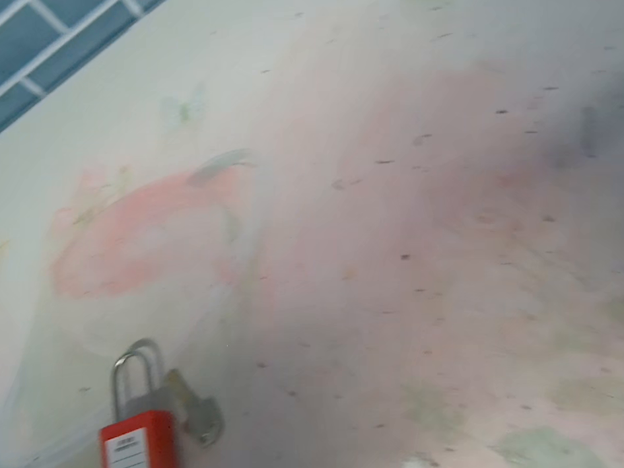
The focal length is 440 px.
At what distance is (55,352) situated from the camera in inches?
12.55

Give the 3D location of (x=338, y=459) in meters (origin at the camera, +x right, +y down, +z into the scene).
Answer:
(0.014, 0.111, 0.222)

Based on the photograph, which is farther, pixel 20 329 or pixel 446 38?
pixel 20 329

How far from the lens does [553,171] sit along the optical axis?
0.783 feet

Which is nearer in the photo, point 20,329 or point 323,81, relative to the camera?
point 323,81

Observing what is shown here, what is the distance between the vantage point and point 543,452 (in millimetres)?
191

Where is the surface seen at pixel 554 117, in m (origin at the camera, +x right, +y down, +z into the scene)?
(0.133, -0.058, 0.249)

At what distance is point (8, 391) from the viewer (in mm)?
322

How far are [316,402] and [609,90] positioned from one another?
22.2 centimetres

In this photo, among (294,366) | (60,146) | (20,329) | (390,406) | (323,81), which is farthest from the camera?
(60,146)

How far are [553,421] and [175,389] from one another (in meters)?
0.21

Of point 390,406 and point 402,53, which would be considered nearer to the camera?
point 390,406

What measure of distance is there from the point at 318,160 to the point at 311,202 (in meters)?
0.03

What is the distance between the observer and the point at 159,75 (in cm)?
38.3

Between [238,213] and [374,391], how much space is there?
0.14 m

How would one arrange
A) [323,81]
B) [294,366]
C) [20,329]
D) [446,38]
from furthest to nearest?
1. [20,329]
2. [323,81]
3. [446,38]
4. [294,366]

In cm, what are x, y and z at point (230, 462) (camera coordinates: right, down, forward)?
(-4.7, 12.2, 24.2)

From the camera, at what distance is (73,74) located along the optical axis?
1.493 ft

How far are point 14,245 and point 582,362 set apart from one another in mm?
416

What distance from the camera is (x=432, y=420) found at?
0.698ft

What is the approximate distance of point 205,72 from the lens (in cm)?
36.5

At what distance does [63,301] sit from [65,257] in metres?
0.04

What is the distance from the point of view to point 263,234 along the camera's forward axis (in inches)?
11.42
